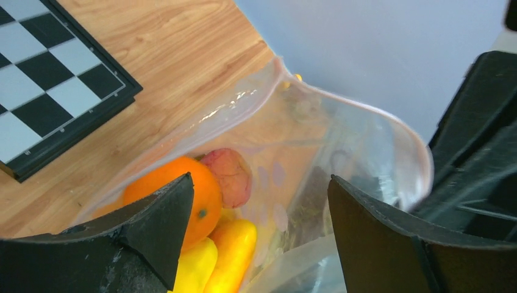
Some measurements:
Operator: Locate any food with one point.
Robot: (x=231, y=243)
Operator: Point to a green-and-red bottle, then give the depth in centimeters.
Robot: I don't see any green-and-red bottle in this image.
